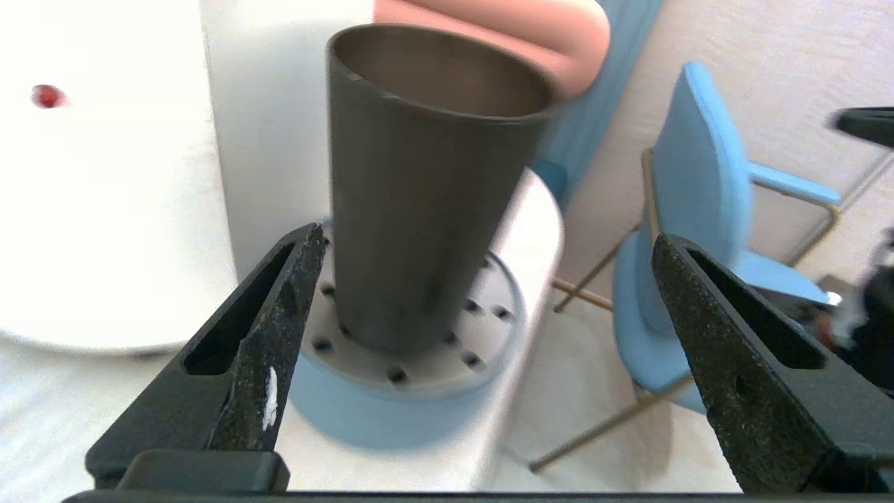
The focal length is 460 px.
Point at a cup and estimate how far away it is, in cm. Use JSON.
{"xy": [419, 195], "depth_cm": 15.0}
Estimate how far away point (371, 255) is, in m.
0.18
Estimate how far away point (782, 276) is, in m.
1.14
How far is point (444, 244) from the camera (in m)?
0.17
